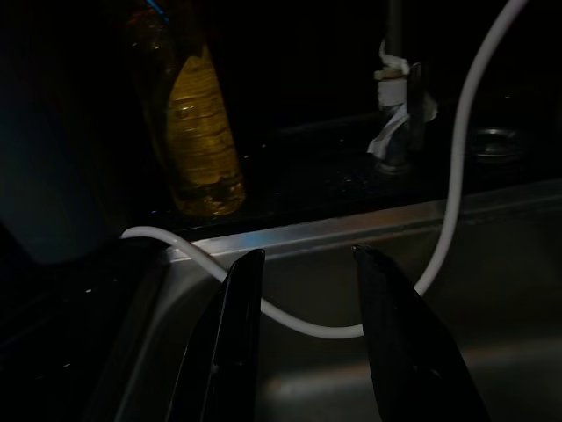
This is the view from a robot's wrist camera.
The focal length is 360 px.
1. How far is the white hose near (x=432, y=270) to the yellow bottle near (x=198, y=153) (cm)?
25.4
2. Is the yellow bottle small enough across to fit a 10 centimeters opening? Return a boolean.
true
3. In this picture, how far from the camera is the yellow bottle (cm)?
35.5
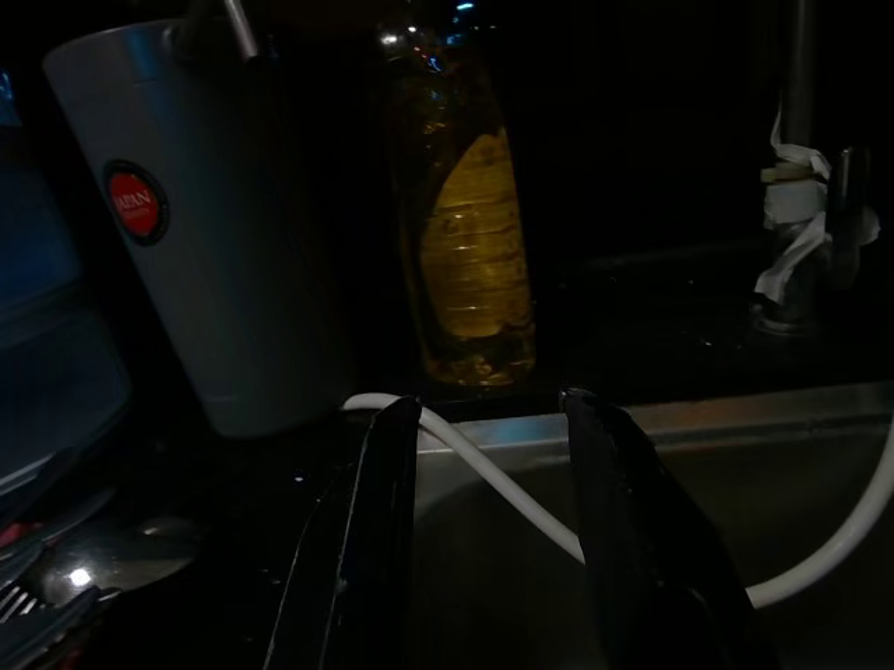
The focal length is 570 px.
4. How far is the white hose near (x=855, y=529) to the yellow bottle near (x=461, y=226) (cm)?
27.8
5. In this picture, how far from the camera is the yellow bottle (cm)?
36.1
